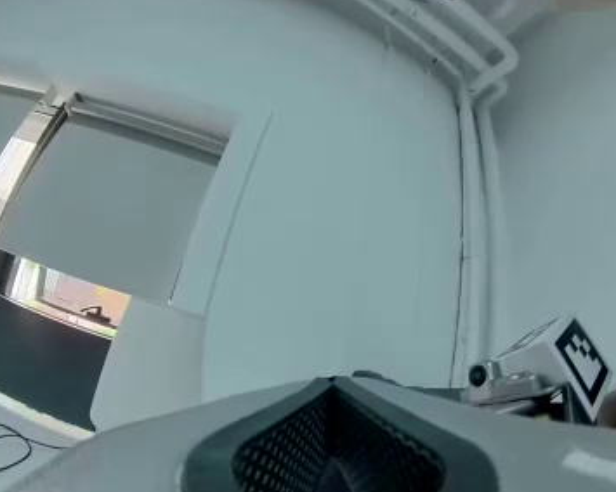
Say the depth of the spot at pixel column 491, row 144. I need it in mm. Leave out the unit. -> 1371
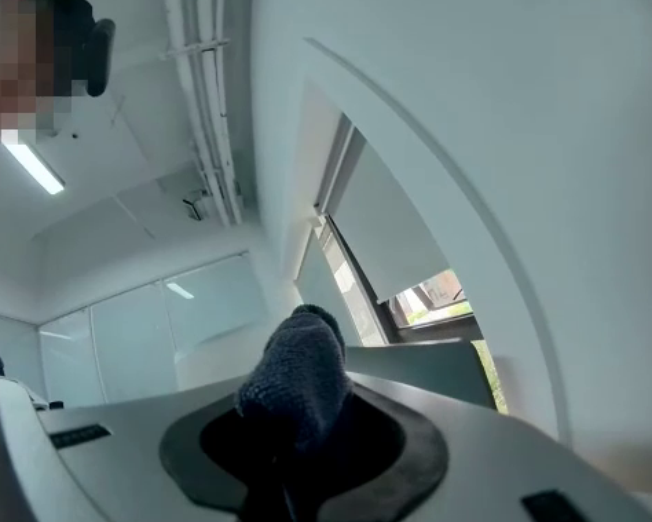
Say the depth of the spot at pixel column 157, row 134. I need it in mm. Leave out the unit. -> 1924
